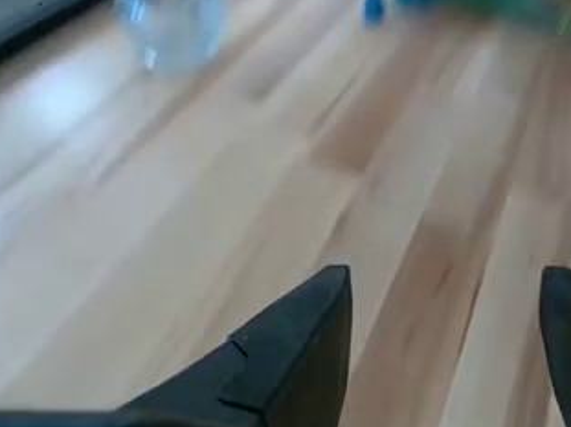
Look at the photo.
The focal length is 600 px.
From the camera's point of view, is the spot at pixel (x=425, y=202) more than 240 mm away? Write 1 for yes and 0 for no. 1
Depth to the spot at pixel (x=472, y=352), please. Roughly 274 mm from the viewpoint.
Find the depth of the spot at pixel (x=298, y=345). Roughly 74 mm.
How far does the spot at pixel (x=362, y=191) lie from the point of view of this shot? 355 mm, roughly.
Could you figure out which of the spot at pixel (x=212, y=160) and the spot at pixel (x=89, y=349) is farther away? The spot at pixel (x=212, y=160) is the more distant one.
